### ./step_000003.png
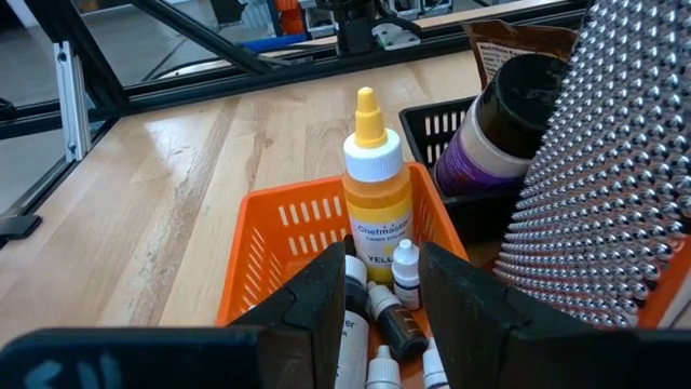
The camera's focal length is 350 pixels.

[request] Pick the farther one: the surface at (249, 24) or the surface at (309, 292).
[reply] It would be the surface at (249, 24).
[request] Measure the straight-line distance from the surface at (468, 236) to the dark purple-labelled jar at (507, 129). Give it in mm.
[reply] The distance is about 80 mm.
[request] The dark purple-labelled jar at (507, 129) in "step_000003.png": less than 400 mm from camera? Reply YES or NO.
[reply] YES
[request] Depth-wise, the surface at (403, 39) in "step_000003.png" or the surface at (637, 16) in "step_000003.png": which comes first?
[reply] The surface at (637, 16) in "step_000003.png".
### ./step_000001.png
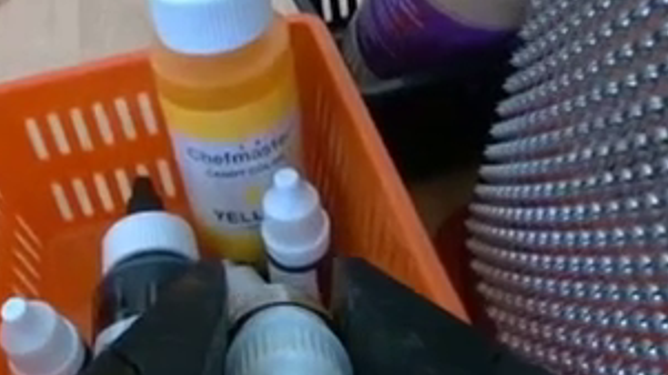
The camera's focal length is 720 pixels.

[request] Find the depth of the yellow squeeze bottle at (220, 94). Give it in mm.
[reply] The depth is 164 mm.
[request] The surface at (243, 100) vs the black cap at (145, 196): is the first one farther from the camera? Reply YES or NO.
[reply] NO
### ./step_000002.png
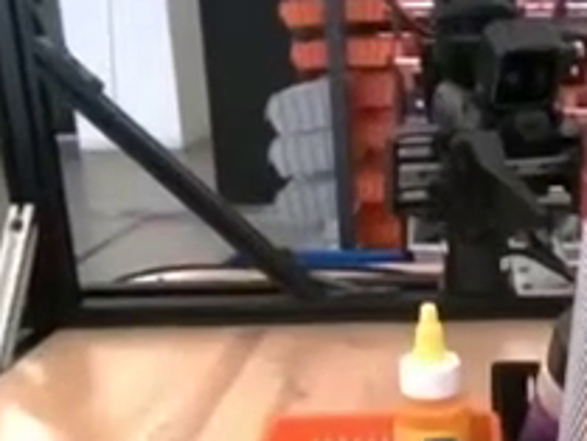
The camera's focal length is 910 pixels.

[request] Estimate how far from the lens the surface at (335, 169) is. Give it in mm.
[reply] It's 2853 mm away.
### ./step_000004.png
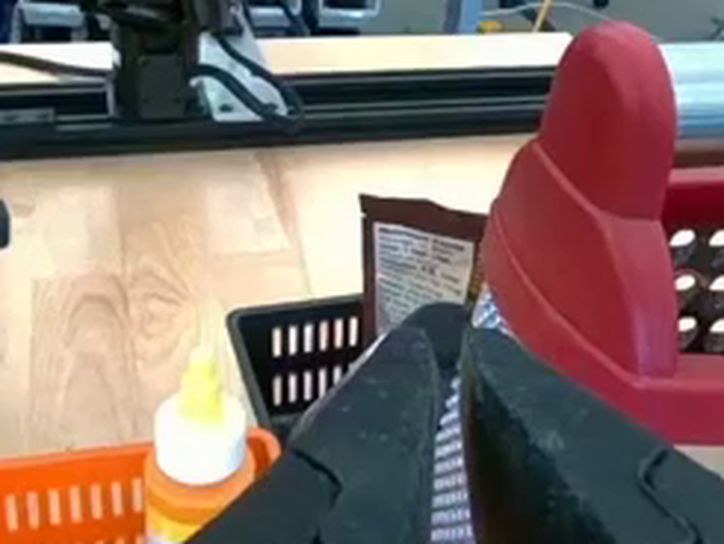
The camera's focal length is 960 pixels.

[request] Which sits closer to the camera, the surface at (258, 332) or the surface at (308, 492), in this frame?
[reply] the surface at (308, 492)
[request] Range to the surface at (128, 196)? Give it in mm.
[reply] It's about 572 mm away.
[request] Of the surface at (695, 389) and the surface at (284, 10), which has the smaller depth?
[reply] I'd say the surface at (695, 389).
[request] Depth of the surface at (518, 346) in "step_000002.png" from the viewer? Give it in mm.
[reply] Approximately 670 mm.
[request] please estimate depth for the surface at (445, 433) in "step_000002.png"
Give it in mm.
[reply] The surface at (445, 433) in "step_000002.png" sits about 391 mm away.
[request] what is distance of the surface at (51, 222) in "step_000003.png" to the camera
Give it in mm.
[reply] Estimated at 330 mm.
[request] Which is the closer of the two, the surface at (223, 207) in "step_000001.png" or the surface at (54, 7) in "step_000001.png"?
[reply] The nearer one is the surface at (223, 207) in "step_000001.png".
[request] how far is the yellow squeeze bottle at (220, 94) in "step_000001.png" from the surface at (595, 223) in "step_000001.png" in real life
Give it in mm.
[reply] Around 82 mm.
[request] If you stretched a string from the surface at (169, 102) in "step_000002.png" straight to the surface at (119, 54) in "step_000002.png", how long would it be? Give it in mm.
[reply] roughly 355 mm
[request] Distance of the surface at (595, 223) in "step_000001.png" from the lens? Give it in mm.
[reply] That's 134 mm.
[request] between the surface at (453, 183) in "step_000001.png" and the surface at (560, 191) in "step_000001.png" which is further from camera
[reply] That would be the surface at (453, 183) in "step_000001.png".
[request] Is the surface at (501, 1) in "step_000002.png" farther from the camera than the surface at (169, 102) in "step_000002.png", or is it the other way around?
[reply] The surface at (169, 102) in "step_000002.png" is farther.
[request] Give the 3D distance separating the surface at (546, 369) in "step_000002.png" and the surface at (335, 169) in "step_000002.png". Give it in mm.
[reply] roughly 2457 mm
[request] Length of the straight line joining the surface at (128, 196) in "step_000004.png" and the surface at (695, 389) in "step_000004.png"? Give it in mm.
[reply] The distance is about 445 mm.
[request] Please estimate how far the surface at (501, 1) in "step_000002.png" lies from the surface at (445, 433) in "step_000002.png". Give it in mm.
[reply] approx 331 mm
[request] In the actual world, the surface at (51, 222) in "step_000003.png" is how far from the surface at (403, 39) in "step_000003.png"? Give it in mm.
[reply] Close to 460 mm.
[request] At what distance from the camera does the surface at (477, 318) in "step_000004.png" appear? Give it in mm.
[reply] The depth is 239 mm.
